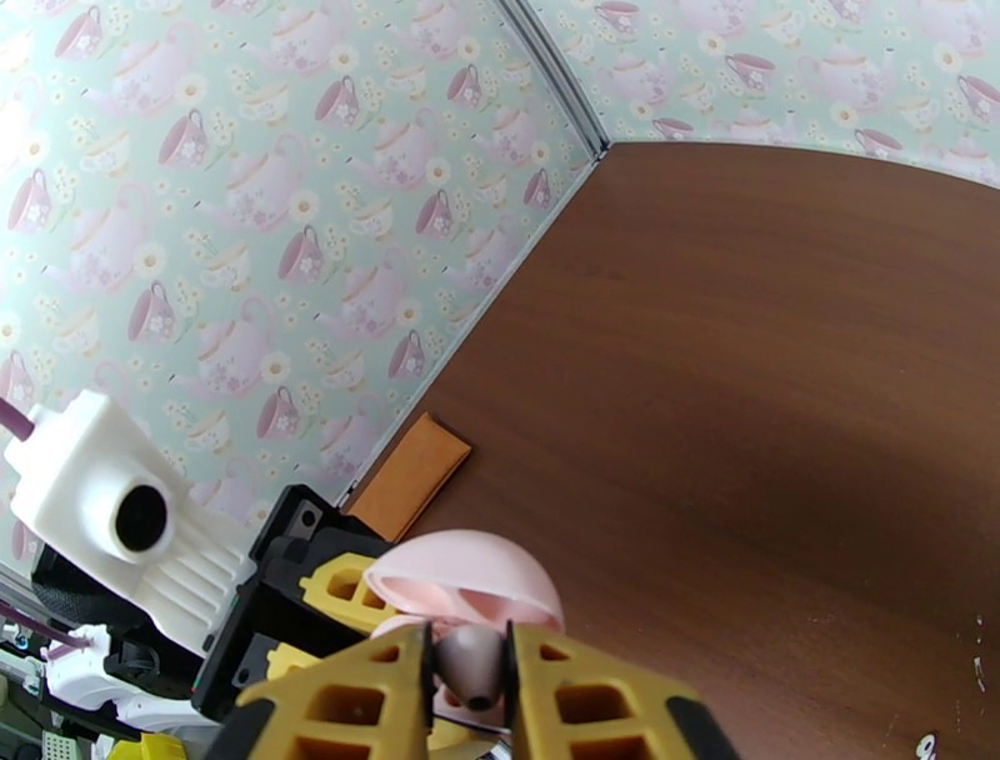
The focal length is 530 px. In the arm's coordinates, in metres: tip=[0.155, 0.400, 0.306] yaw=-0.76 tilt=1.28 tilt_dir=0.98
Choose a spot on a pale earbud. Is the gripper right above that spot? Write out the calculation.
Pale earbud: at (470, 664)
Where the gripper would land: (490, 645)
Offset right in the picture ≈ 0.001 m
Offset up in the picture ≈ -0.006 m
Picture right, in the arm's axes = (cos(yaw), sin(yaw)) = (cos(-0.76), sin(-0.76)) = (0.725, -0.689)
Picture up, in the arm's axes = (-sin(yaw), cos(yaw)) = (0.689, 0.725)
Move = offset right × picture right + offset up × picture up = 0.001 × (0.725, -0.689) + (-0.006) × (0.689, 0.725) = (-0.003, -0.005) m
Goal = tip + move = (0.155, 0.400) + (-0.003, -0.005) = (0.152, 0.395) m
Length of the move = √((-0.003)² + (-0.005)²) = 0.006 m
Lined up (within 0.02 m)? 0.006 < 0.02, so yes
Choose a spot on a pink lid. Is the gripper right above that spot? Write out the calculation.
Pink lid: at (463, 579)
Where the gripper would land: (490, 645)
Offset right in the picture ≈ -0.002 m
Offset up in the picture ≈ 0.012 m
Picture right, in the arm's axes = (cos(yaw), sin(yaw)) = (cos(-0.76), sin(-0.76)) = (0.725, -0.689)
Picture up, in the arm's axes = (-sin(yaw), cos(yaw)) = (0.689, 0.725)
Move = offset right × picture right + offset up × picture up = -0.002 × (0.725, -0.689) + 0.012 × (0.689, 0.725) = (0.007, 0.010) m
Goal = tip + move = (0.155, 0.400) + (0.007, 0.010) = (0.162, 0.410) m
Length of the move = √(0.007² + 0.010²) = 0.012 m
Lined up (within 0.02 m)? 0.012 < 0.02, so yes
